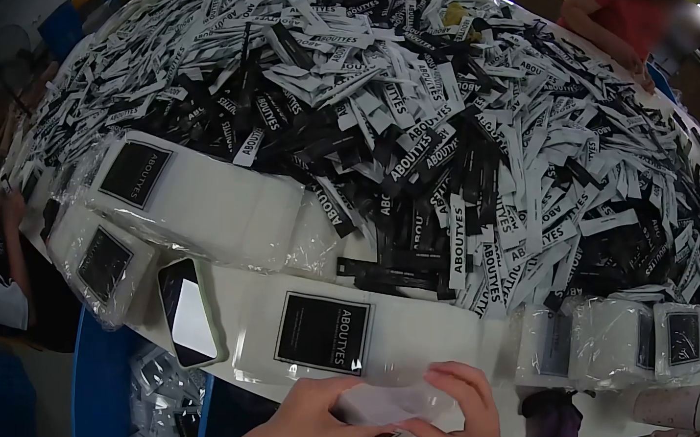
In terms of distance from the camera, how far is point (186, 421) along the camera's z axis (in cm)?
55.9

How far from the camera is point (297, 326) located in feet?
1.09

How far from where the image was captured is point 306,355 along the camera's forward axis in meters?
0.32

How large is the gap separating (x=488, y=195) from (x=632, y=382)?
0.37 m

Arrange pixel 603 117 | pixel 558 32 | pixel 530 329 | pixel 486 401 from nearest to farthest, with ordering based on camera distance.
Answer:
pixel 486 401 < pixel 530 329 < pixel 603 117 < pixel 558 32

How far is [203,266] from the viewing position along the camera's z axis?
1.276 feet

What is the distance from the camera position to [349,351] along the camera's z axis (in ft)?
1.05

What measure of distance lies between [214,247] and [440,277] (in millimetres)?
288

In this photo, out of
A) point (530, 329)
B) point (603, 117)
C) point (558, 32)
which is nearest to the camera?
point (530, 329)

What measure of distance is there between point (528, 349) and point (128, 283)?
0.55m

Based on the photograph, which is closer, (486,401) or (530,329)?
(486,401)

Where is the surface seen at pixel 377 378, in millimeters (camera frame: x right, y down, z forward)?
(27, 175, 295)

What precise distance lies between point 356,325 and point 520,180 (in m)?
0.29

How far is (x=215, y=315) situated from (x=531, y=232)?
0.45 m

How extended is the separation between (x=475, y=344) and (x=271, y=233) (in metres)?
0.28

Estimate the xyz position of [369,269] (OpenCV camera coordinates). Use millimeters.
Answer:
(24, 63, 371)

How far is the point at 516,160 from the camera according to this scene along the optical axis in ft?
1.23

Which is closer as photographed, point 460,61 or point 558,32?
point 460,61

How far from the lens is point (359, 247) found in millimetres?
401

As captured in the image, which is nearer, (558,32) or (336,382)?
(336,382)

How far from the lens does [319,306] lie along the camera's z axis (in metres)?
0.34

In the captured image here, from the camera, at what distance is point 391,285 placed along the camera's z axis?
1.226 feet

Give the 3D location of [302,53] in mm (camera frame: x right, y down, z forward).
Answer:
(-82, -264, 424)
